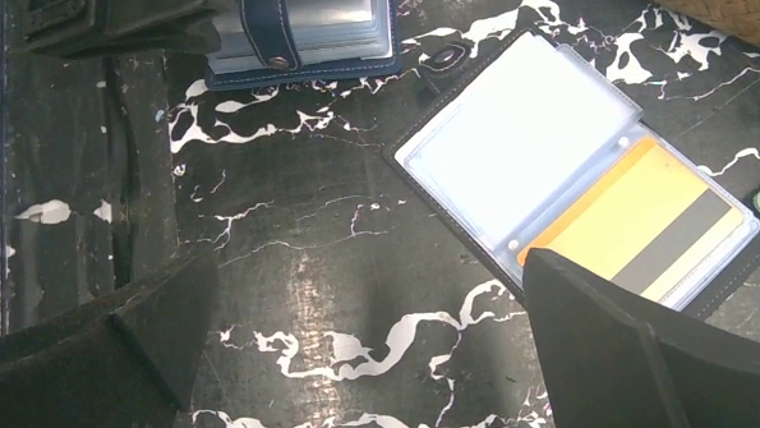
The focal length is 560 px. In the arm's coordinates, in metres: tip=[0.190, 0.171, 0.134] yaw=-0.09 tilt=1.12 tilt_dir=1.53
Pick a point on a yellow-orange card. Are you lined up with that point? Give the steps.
Yellow-orange card: at (644, 225)
Spot straight below the gripper: (395, 290)
Gap right in the image ~ 0.113 m
Gap up in the image ~ 0.024 m
Image right, in the arm's axes = (cos(yaw), sin(yaw)) = (cos(-0.09), sin(-0.09)) = (0.996, -0.090)
Image up, in the arm's axes = (-sin(yaw), cos(yaw)) = (0.090, 0.996)
Move = gap right * image right + gap up * image up = 0.113 * (0.996, -0.090) + 0.024 * (0.090, 0.996) = (0.115, 0.014) m
Goal = tip + move = (0.190, 0.171) + (0.115, 0.014) = (0.305, 0.185) m
Distance to move = sqrt(0.115**2 + 0.014**2) = 0.116 m
Lined up (within 0.02 m)? 0.116 >= 0.02, so no
